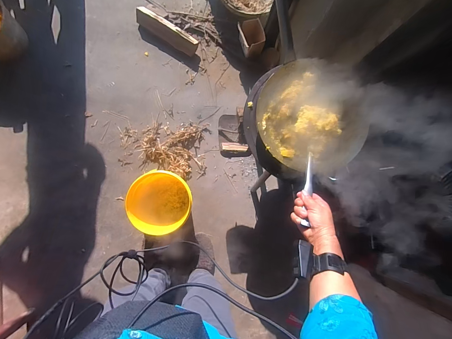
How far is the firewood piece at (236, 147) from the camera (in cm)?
83.2
